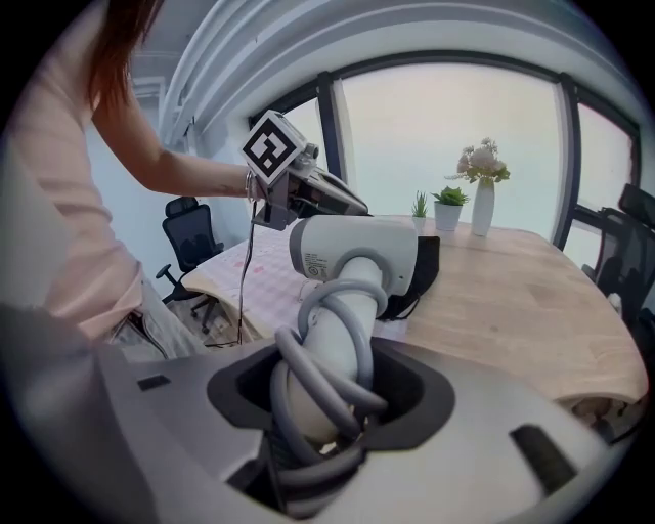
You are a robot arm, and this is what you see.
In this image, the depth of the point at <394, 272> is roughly 11.3 cm.
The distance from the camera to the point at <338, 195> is 19.9 cm.
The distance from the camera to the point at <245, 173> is 20.8 cm.
